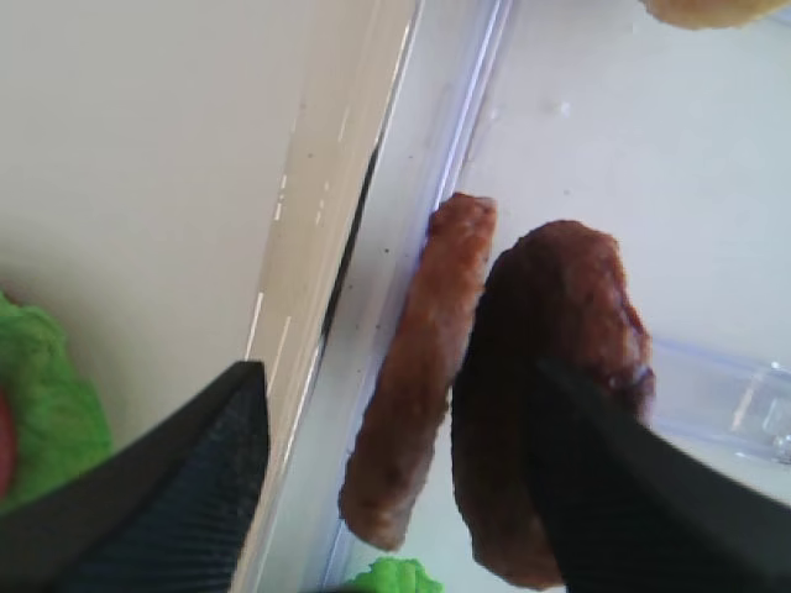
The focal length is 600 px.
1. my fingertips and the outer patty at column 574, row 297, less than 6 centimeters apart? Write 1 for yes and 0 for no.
1
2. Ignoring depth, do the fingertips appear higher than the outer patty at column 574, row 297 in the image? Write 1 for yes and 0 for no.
0
